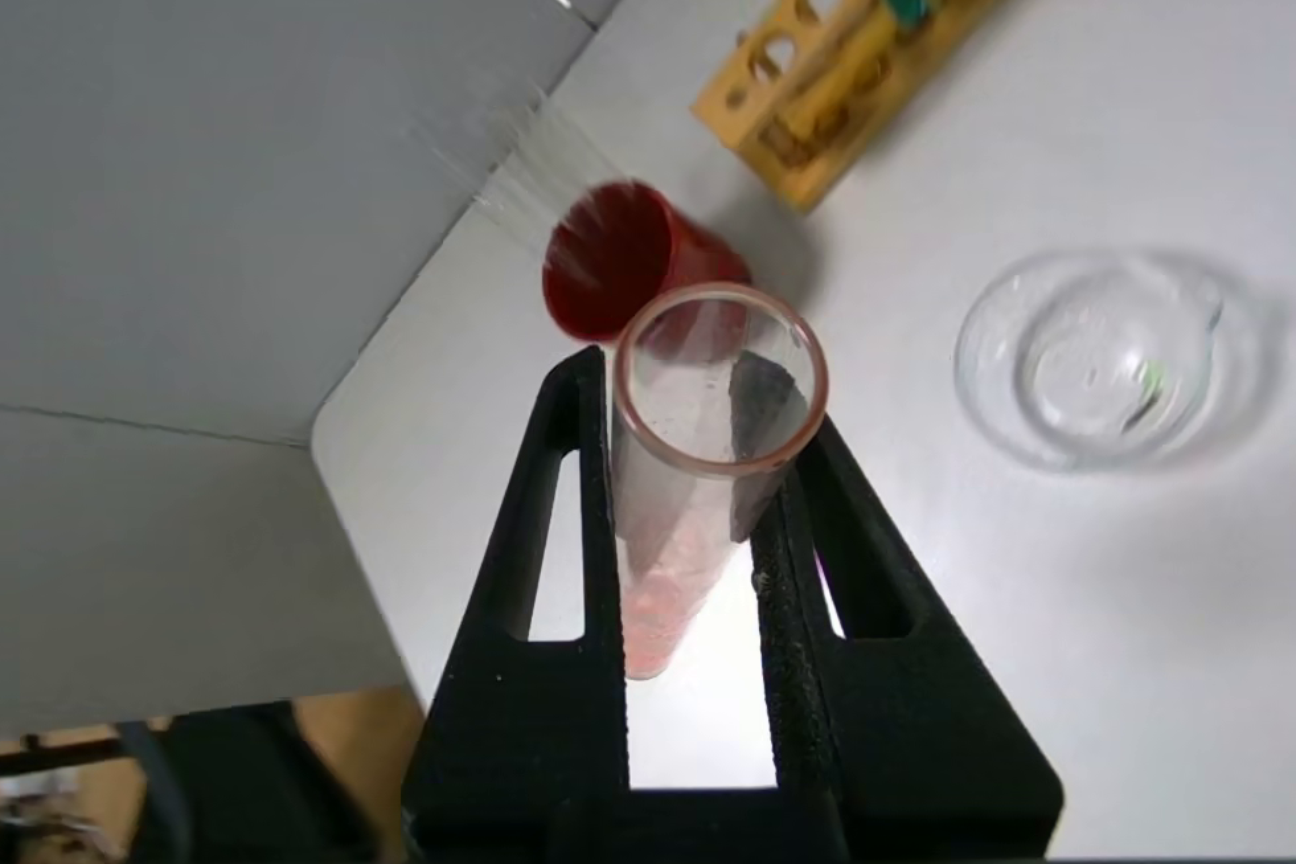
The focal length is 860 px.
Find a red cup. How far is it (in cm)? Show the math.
Pixel: (632, 252)
Endpoints: (543, 289), (696, 224)
Size in the image = √((696 - 543)² + (289 - 224)²) = 166 px
Actual size ≈ 8.5 cm
Distance = focal length · actual size / size in the image = 860 · 8.5 / 166 = 44.0 cm
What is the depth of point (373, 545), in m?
0.640
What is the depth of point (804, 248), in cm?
45.9
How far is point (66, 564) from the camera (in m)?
0.689
